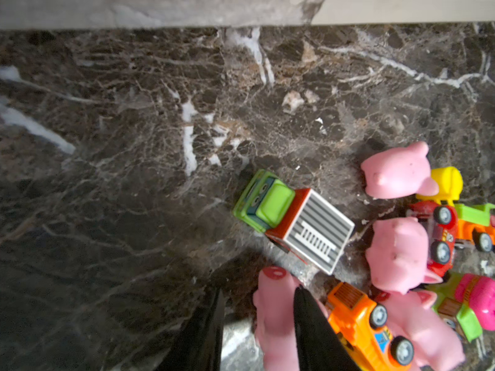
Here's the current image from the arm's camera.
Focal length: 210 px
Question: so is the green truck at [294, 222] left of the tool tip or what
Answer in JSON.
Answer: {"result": false}

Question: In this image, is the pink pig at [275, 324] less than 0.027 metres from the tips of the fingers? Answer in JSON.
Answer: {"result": true}

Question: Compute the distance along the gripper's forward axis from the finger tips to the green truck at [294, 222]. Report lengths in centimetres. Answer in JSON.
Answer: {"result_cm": 1.2}

